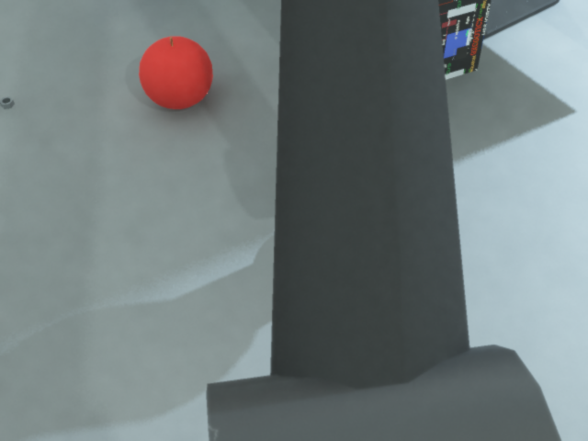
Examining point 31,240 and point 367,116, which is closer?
point 367,116

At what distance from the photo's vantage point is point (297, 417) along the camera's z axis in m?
0.199

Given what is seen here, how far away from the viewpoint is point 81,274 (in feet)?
2.538

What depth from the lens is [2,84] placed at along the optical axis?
3.121 ft

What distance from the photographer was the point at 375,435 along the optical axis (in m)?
0.195

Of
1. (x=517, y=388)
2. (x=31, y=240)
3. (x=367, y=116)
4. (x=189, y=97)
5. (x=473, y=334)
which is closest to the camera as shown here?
(x=517, y=388)

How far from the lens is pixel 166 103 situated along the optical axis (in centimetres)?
88.9

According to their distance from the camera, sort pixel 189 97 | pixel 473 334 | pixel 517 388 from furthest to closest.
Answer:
pixel 189 97, pixel 473 334, pixel 517 388

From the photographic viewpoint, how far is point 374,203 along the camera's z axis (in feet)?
0.767

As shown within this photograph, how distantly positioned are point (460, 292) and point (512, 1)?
2.868 ft

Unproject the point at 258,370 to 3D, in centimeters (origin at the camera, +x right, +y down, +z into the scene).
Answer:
(-3.0, 12.7, 70.5)

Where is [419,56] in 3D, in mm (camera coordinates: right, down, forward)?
(40, -52, 265)

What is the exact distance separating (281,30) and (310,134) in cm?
6.2

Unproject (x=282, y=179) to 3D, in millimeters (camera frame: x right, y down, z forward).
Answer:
(-4, -13, 258)

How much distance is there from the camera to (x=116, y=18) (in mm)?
1031

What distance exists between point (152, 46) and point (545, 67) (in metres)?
0.447

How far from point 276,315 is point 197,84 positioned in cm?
66.8

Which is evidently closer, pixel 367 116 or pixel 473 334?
pixel 367 116

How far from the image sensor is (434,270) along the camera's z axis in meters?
0.229

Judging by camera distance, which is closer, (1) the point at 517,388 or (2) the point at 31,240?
(1) the point at 517,388

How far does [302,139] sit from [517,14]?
835mm

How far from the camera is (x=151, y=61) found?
0.873 metres

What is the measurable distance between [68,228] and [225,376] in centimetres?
23.0
